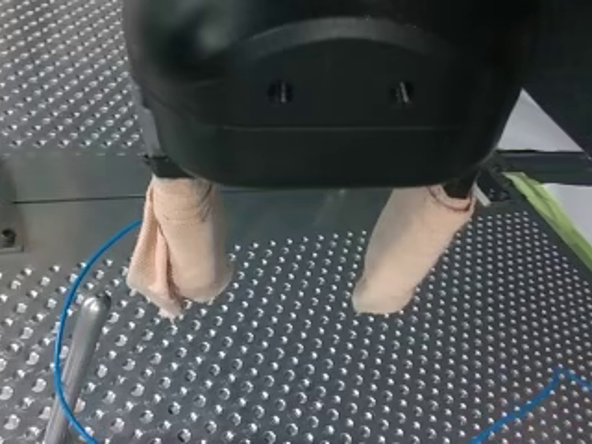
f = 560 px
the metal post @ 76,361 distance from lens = 26.1 centimeters
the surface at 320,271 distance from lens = 53.7 centimeters
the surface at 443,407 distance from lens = 48.7 centimeters
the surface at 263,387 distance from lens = 42.3 centimeters
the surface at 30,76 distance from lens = 55.0 centimeters
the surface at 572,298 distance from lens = 69.3 centimeters
